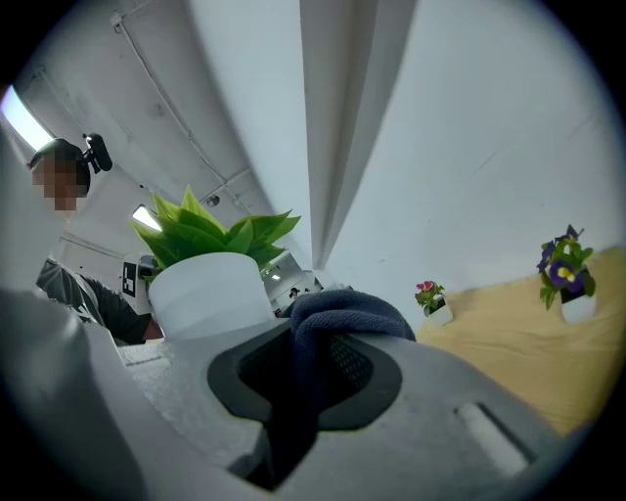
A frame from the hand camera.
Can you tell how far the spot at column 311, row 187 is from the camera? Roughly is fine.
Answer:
68 cm
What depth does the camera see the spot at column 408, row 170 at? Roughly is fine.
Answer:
37 cm
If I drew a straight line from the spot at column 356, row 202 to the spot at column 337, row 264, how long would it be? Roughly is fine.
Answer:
114 cm
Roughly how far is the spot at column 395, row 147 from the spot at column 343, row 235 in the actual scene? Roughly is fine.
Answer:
76 cm
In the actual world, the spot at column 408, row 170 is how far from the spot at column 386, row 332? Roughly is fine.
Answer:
48 cm
